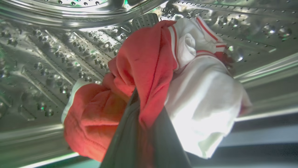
Range to the surface at <133, 14>? (Unit: m)
0.313
Depth of the surface at <148, 14> from the viewer? (Unit: m)
0.309
Roughly how far is the surface at <148, 14> from the surface at <133, 14> in the actual scene? (Unit: m)
0.043
